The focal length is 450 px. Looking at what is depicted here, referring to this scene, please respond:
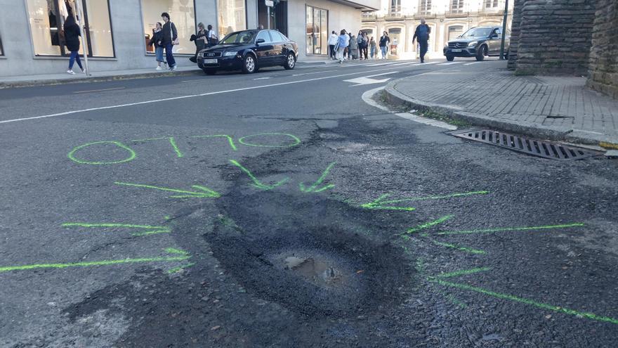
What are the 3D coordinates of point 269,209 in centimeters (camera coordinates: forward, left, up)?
(320, 28, -26)

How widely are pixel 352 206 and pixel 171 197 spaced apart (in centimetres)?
137

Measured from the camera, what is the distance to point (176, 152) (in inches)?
186

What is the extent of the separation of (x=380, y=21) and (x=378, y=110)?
175 feet

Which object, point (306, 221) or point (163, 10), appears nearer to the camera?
point (306, 221)

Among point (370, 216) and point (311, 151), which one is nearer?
point (370, 216)

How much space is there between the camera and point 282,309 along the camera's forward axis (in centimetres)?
202

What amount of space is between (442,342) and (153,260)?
153 cm

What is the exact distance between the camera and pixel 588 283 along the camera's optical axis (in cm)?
221

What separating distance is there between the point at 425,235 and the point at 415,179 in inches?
45.3

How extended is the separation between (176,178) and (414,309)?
98.7 inches

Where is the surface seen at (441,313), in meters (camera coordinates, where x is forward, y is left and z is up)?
(1.99, -0.59, -0.62)

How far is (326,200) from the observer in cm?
339

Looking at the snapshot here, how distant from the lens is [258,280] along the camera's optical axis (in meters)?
2.26

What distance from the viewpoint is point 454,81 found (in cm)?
1120

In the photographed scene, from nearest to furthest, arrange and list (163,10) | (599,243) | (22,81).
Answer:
(599,243), (22,81), (163,10)

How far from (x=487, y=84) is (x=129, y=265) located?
31.0 ft

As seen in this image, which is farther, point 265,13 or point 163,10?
point 265,13

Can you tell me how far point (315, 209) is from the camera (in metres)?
3.20

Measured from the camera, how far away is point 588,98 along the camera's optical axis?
24.8 ft

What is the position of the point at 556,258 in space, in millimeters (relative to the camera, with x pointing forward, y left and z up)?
(2465, -1367, -465)

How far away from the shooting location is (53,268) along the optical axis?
2346 mm

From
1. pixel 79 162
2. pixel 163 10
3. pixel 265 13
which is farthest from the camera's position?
pixel 265 13
